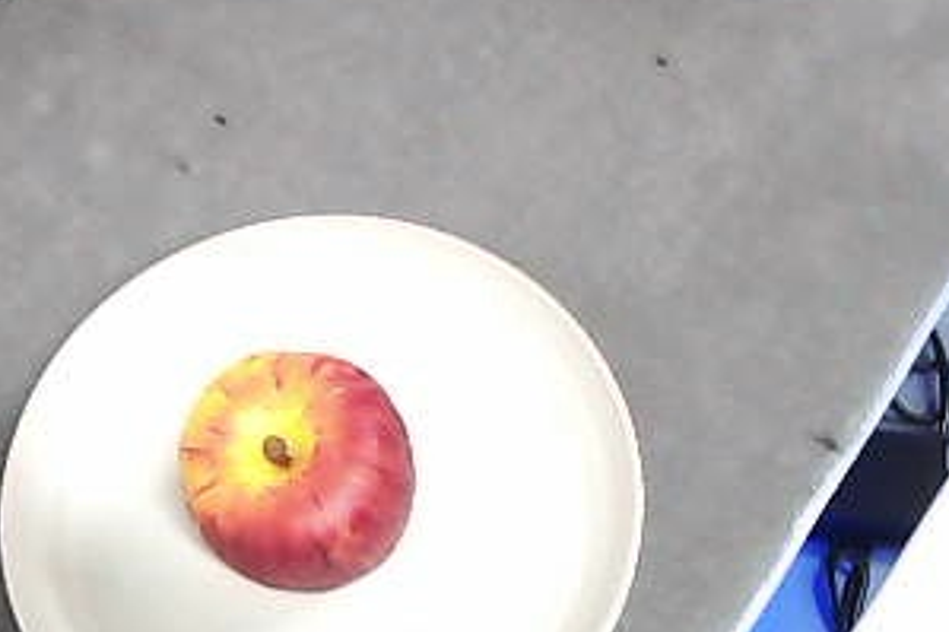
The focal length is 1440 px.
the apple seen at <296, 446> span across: 7.0 cm
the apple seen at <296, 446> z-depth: 42.6 cm
